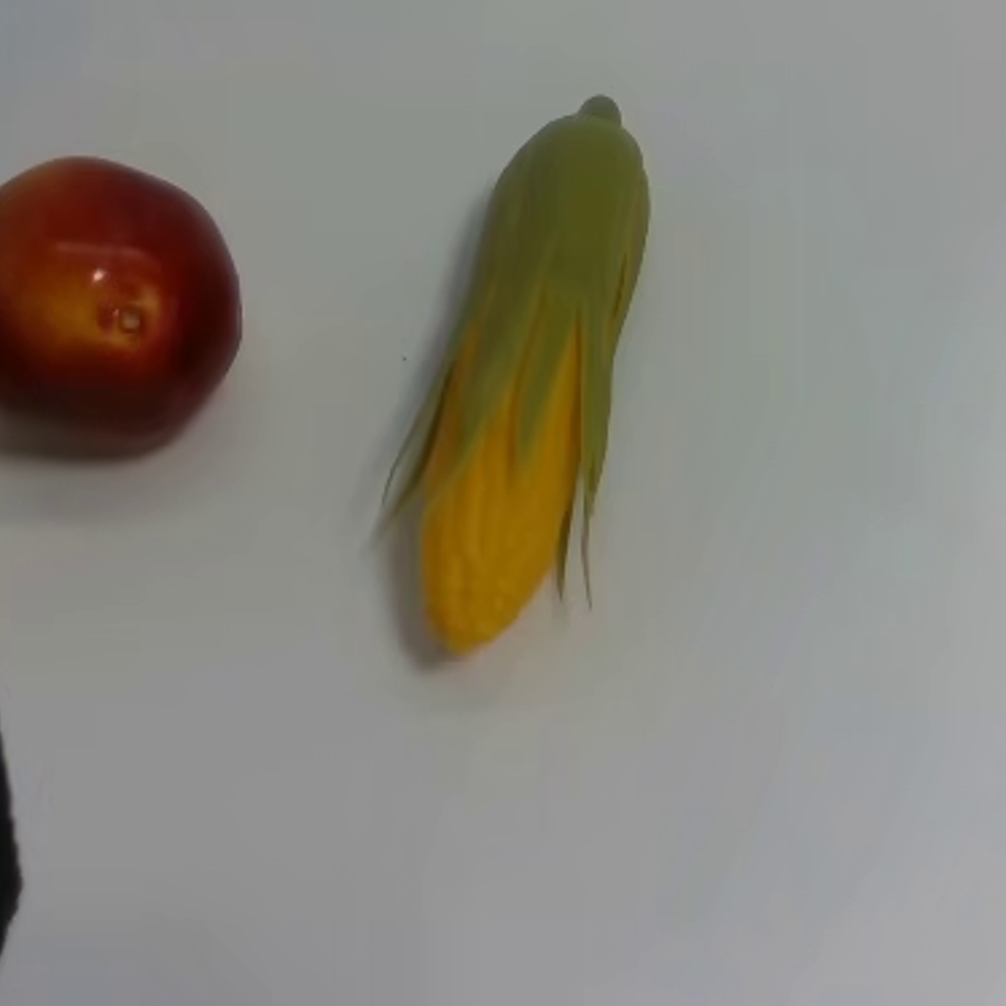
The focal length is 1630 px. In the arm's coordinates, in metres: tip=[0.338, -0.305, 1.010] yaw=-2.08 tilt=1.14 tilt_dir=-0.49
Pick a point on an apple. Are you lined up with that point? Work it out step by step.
Apple: pixel (87, 307)
Spot straight below the gripper: below the picture
Error right in the picture: about -0.146 m
Error up in the picture: about 0.236 m
Picture right, in the arm's axes = (cos(yaw), sin(yaw)) = (cos(-2.08), sin(-2.08)) = (-0.487, -0.873)
Picture up, in the arm's axes = (-sin(yaw), cos(yaw)) = (0.873, -0.487)
Move = error right * picture right + error up * picture up = -0.146 * (-0.487, -0.873) + 0.236 * (0.873, -0.487) = (0.277, 0.013) m
Goal = tip + move = (0.338, -0.305) + (0.277, 0.013) = (0.615, -0.292) m
Distance to move = sqrt(0.277^2 + 0.013^2) = 0.277 m
Lined up (within 0.02 m)? 0.277 >= 0.02, so no
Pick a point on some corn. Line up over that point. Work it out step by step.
Corn: pixel (528, 375)
Spot straight below the gripper: below the picture
Error right in the picture: about -0.037 m
Error up in the picture: about 0.238 m
Picture right, in the arm's axes = (cos(yaw), sin(yaw)) = (cos(-2.08), sin(-2.08)) = (-0.487, -0.873)
Picture up, in the arm's axes = (-sin(yaw), cos(yaw)) = (0.873, -0.487)
Move = error right * picture right + error up * picture up = -0.037 * (-0.487, -0.873) + 0.238 * (0.873, -0.487) = (0.226, -0.084) m
Goal = tip + move = (0.338, -0.305) + (0.226, -0.084) = (0.564, -0.389) m
Distance to move = sqrt(0.226^2 + (-0.084)^2) = 0.241 m
Already lined up (within 0.02 m)? 0.241 >= 0.02, so no
